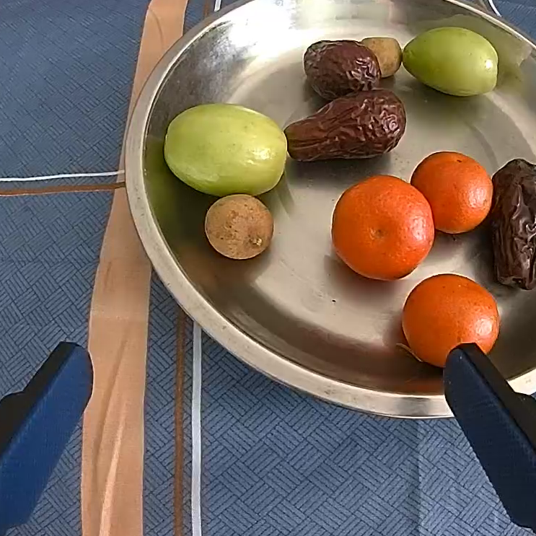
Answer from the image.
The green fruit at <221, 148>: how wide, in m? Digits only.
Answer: 0.049
